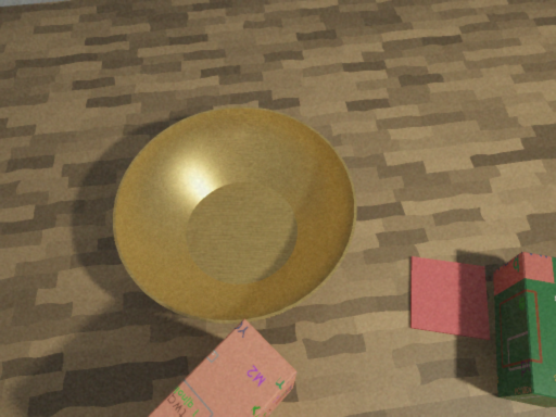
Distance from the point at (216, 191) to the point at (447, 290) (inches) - 8.0 inches
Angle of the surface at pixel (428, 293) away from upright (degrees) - 90°
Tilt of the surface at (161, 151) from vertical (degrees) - 24°
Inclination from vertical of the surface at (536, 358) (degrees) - 88°
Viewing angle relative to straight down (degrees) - 27°
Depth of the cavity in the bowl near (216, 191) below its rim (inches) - 2.0 inches
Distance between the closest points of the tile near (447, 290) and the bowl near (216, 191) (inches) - 2.7 inches
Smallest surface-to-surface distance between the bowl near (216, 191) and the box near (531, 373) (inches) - 4.6 inches
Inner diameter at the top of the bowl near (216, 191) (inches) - 6.7 inches
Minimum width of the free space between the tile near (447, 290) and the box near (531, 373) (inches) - 0.2 inches
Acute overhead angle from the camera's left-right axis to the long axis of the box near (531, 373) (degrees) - 79°
